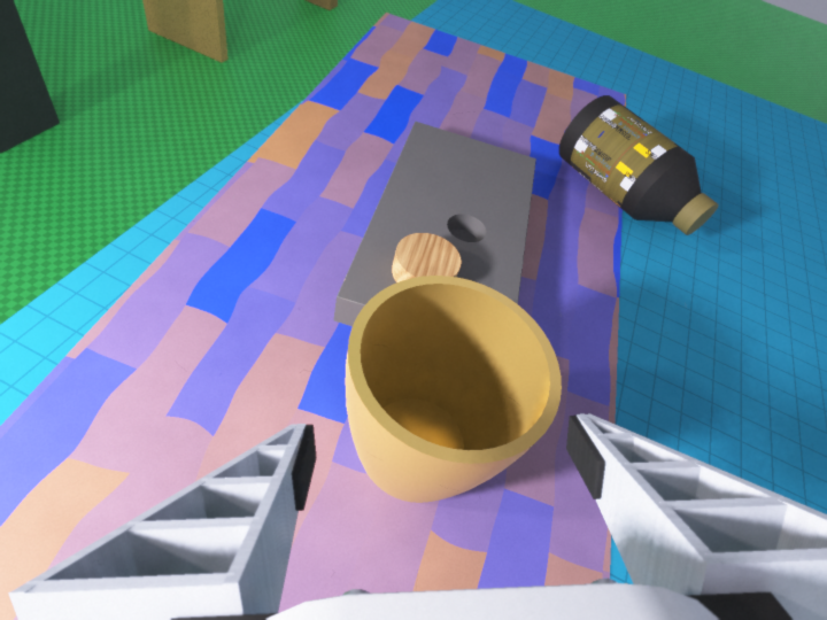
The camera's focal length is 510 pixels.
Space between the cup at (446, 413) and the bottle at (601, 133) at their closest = 22.0cm
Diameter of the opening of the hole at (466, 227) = 2.7cm
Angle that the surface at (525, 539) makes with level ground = 0°
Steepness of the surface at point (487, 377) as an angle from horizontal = 81°
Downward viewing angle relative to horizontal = 50°
